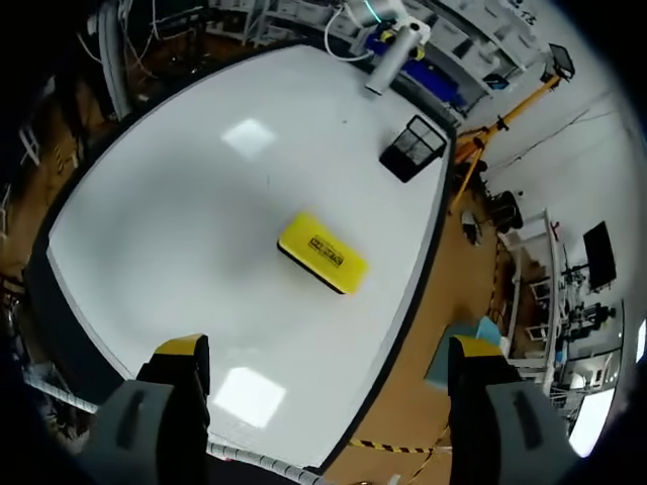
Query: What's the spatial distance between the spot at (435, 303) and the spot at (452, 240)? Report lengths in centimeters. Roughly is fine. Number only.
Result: 59
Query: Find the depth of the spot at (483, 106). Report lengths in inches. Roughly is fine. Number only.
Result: 51
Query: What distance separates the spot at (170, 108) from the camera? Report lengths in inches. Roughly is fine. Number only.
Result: 10
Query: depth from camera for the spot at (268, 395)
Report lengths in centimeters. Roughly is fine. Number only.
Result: 20
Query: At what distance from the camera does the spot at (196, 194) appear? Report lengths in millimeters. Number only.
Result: 241
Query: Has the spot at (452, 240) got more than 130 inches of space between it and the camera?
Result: no
